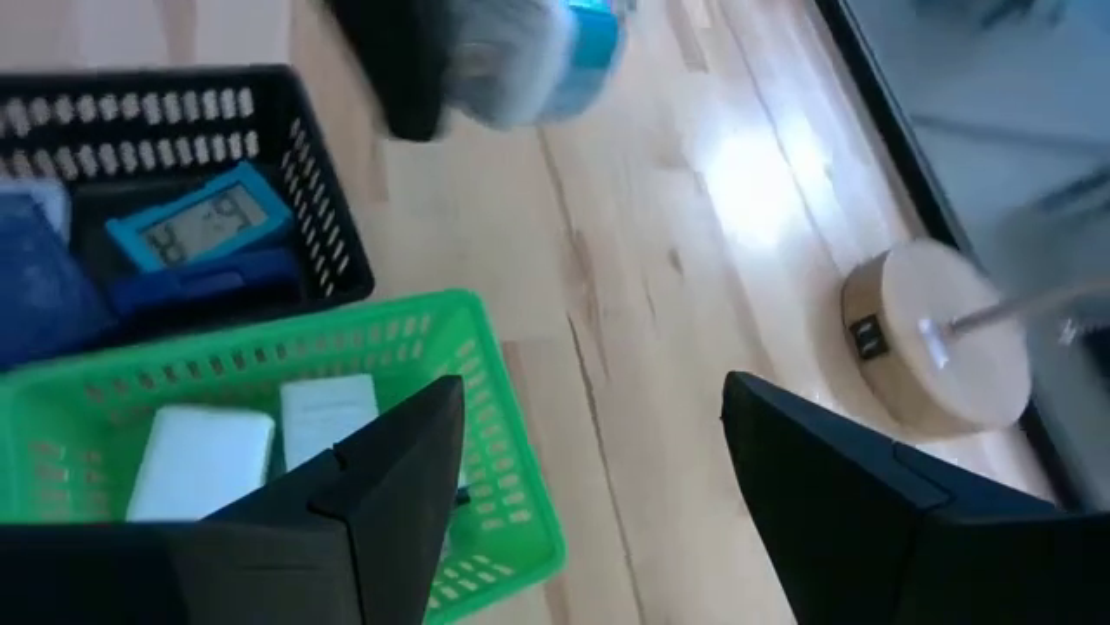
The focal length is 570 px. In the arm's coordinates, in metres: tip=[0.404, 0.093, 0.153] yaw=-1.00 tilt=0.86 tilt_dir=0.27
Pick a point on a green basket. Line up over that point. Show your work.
Green basket: pixel (505, 436)
Going straight down, the gripper lands at: (456, 503)
Error right in the image ≈ 0.009 m
Error up in the image ≈ 0.020 m
Image right, in the arm's axes = (cos(yaw), sin(yaw)) = (cos(-1.00), sin(-1.00)) = (0.540, -0.841)
Image up, in the arm's axes = (-sin(yaw), cos(yaw)) = (0.841, 0.540)
Move = error right · image right + error up · image up = 0.009 · (0.540, -0.841) + 0.020 · (0.841, 0.540) = (0.022, 0.003) m
Goal = tip + move = (0.404, 0.093) + (0.022, 0.003) = (0.426, 0.096) m
Distance to move = √(0.022² + 0.003²) = 0.022 m
Already lined up (within 0.02 m)? 0.022 ≥ 0.02, so no
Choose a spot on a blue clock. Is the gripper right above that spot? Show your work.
Blue clock: pixel (200, 216)
Going straight down, the gripper lands at: (456, 503)
Error right in the image ≈ -0.123 m
Error up in the image ≈ 0.109 m
Image right, in the arm's axes = (cos(yaw), sin(yaw)) = (cos(-1.00), sin(-1.00)) = (0.540, -0.841)
Image up, in the arm's axes = (-sin(yaw), cos(yaw)) = (0.841, 0.540)
Move = error right · image right + error up · image up = -0.123 · (0.540, -0.841) + 0.109 · (0.841, 0.540) = (0.025, 0.162) m
Goal = tip + move = (0.404, 0.093) + (0.025, 0.162) = (0.429, 0.255) m
Distance to move = √(0.025² + 0.162²) = 0.164 m
Lined up (within 0.02 m)? 0.164 ≥ 0.02, so no
